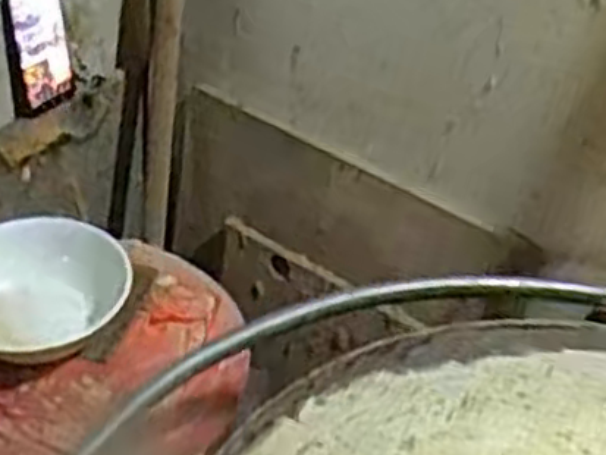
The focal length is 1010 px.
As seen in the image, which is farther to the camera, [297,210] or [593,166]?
[297,210]

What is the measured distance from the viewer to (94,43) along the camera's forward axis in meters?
1.268

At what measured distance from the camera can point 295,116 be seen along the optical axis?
1.293m

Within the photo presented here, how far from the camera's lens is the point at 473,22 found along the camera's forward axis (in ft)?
3.649

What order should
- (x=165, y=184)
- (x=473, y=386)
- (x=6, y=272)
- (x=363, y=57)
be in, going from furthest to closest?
1. (x=165, y=184)
2. (x=363, y=57)
3. (x=6, y=272)
4. (x=473, y=386)

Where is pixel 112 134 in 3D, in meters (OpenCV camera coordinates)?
(-0.256, -0.125, 1.343)

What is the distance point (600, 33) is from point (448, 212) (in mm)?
283

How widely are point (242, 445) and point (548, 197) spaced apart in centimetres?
55.6

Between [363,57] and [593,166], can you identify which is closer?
[593,166]

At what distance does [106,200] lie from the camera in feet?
4.476

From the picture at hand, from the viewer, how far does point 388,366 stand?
780 millimetres

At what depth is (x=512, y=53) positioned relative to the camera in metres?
1.093

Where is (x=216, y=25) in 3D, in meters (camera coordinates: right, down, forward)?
(-0.111, -0.258, 1.288)

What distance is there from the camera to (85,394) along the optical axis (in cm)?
91.0

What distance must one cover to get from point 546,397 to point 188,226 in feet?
2.510

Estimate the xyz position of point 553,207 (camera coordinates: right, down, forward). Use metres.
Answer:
(0.270, -0.021, 1.126)

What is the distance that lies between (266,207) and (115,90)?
254 millimetres

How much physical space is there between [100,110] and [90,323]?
1.435 feet

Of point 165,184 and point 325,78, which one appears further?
point 165,184

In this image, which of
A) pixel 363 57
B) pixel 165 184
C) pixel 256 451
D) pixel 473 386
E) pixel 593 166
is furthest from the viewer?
pixel 165 184

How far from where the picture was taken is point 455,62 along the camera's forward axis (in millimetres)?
1142

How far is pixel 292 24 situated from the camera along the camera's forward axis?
124.2 centimetres

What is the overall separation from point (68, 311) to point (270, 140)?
456 millimetres
